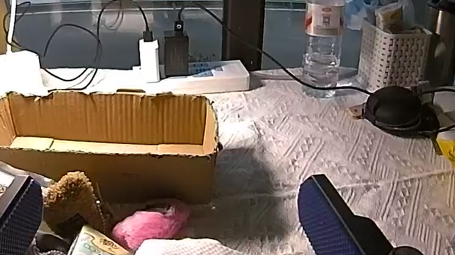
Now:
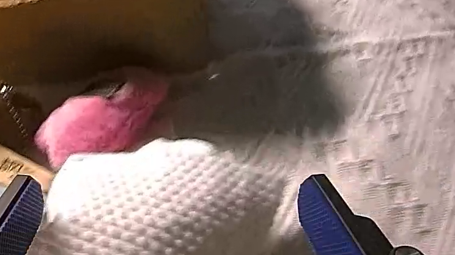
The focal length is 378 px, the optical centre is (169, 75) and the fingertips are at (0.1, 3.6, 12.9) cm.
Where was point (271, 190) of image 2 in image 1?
out of view
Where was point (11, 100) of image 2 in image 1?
[100, 208]
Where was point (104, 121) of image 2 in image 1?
[162, 225]
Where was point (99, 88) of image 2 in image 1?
[154, 208]
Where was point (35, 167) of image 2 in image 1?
[119, 246]
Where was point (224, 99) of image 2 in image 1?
[220, 220]
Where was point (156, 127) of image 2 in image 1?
[184, 231]
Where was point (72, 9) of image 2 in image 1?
[143, 162]
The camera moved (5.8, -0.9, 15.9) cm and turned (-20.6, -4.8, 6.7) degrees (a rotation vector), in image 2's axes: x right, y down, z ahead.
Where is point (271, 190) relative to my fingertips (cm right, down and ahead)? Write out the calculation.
Same point in image 1: out of view, so can't triangulate
Depth ≈ 14.0 cm
Right of the camera ≈ 4.0 cm
Down from the camera ≈ 4.6 cm
Offset = (right, down, depth) - fingertips = (4.0, 4.6, 14.0) - (0.1, 3.6, 12.9) = (3.9, 1.0, 1.1) cm
Would closing now pinch that exact spot? maybe
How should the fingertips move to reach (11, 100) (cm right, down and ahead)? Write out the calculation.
Same point in image 1: (100, 208)
Lens distortion: noticeable, but triangulation still works here
With the camera's turn undone = (100, 208) rotated by (20.6, 4.8, -6.7) degrees = (143, 71)
Parallax in x = 143 - 11 = 132 px
Pixels from centre = 143 - 169 = -26 px
Depth = (focal length · move right - pixels from centre · move ahead) / parallax = (378 · 5.8 - (-26) · 15.9) / 132 = (2192.4 - (-413.4)) / 132 = 2605.8 / 132 = 19.7 cm
Right of the camera ≈ -8.8 cm
Down from the camera ≈ 1.4 cm
Offset = (right, down, depth) - fingertips = (-8.8, 1.4, 19.7) - (0.1, 3.6, 12.9) = (-8.9, -2.2, 6.8) cm
Would closing now pinch that exact spot? no
